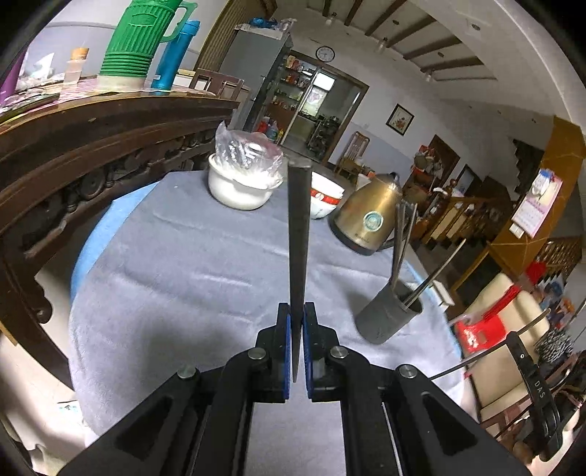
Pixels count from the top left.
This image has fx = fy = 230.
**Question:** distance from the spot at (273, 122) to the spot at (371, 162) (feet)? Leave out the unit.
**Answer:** 7.2

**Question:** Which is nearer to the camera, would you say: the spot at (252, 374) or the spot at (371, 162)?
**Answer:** spot at (252, 374)

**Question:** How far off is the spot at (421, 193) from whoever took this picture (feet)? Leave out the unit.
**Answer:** 13.9

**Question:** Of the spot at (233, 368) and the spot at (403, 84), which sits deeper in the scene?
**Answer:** spot at (403, 84)

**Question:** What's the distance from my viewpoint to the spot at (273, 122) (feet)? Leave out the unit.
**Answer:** 12.4

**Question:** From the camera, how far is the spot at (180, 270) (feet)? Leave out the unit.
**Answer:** 1.0

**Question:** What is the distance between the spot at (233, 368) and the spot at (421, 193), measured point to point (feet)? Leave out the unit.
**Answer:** 17.1

